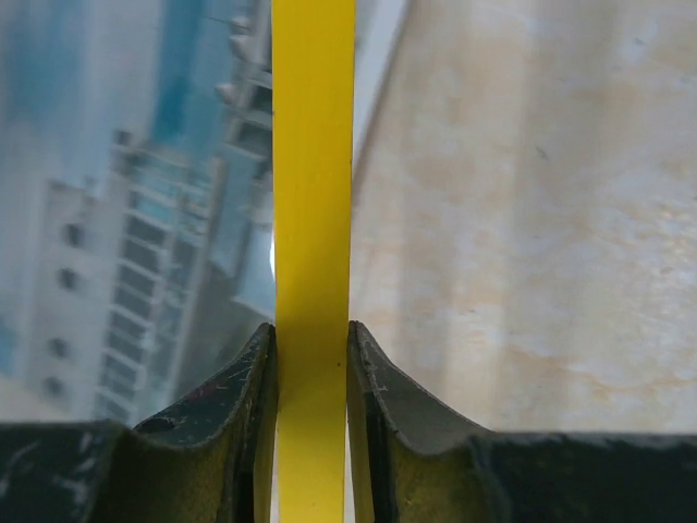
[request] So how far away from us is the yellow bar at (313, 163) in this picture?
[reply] 4.5 inches
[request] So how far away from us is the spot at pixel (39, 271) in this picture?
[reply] 13.4 inches
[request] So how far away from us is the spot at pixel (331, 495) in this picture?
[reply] 5.3 inches
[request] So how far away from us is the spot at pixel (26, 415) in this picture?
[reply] 15.0 inches
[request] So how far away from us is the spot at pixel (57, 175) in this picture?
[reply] 12.4 inches
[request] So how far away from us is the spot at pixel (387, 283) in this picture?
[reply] 10.2 inches
